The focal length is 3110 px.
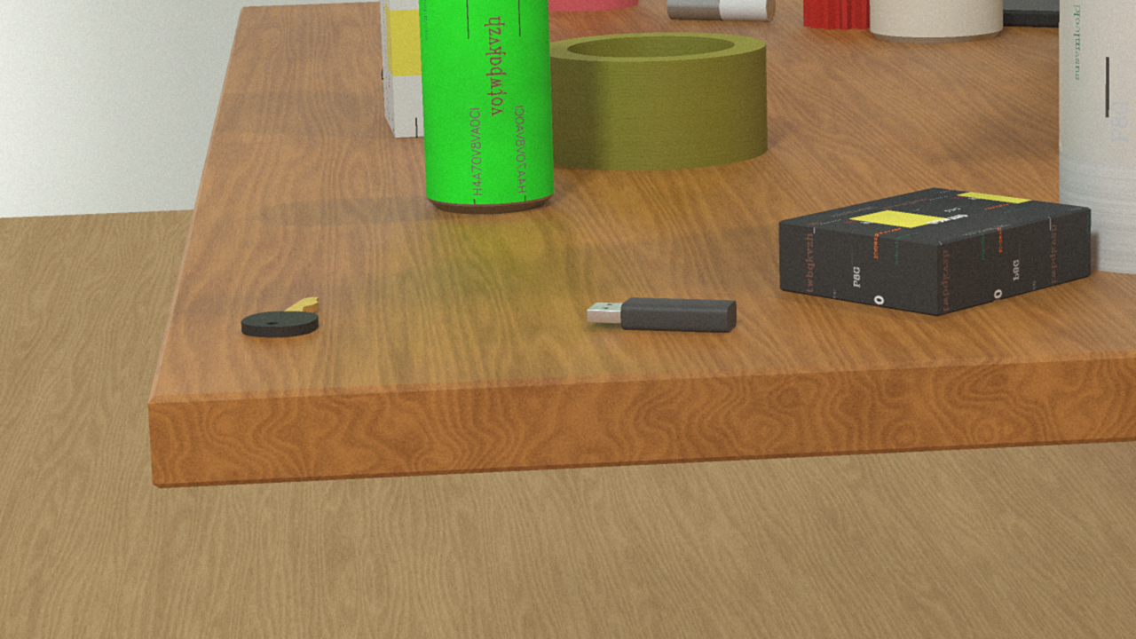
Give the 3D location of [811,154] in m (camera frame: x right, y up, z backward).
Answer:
(0.109, 0.074, -1.393)

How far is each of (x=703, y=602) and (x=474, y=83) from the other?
7.381 ft

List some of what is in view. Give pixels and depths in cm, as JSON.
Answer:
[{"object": "key", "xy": [284, 320], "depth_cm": 105.7}, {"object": "plug", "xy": [667, 314], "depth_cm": 103.7}]

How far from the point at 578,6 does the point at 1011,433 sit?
1022 mm

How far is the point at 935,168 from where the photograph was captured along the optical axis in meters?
1.348

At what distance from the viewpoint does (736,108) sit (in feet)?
4.507

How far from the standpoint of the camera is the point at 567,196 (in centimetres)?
130.5

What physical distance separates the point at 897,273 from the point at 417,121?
460mm

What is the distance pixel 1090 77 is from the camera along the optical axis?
110.8 centimetres

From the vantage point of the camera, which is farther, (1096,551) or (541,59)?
(1096,551)

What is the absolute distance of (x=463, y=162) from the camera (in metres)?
1.262

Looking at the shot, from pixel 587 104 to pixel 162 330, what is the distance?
364.8 cm

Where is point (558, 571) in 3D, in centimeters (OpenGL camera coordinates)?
(-1.1, -29.2, -358.8)

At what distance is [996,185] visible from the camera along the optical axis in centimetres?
129.9

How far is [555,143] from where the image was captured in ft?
4.552

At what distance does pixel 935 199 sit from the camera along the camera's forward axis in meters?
1.127

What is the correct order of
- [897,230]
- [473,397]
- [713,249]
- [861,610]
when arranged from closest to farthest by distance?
[473,397]
[897,230]
[713,249]
[861,610]

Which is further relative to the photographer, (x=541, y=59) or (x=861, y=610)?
(x=861, y=610)
